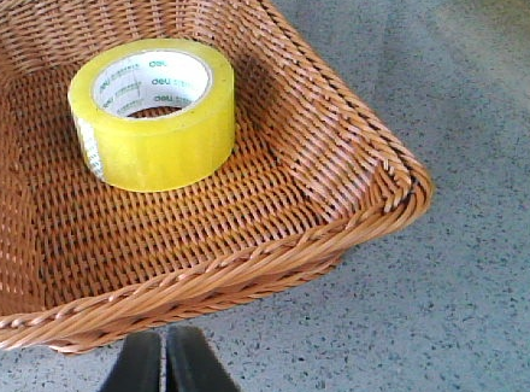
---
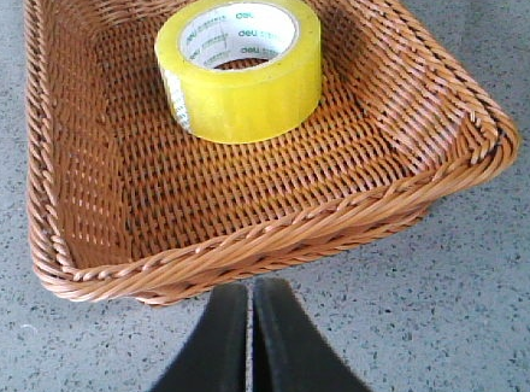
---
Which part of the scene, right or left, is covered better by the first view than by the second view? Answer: Right
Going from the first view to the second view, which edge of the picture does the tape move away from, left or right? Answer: Left
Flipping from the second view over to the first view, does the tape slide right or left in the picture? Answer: Left
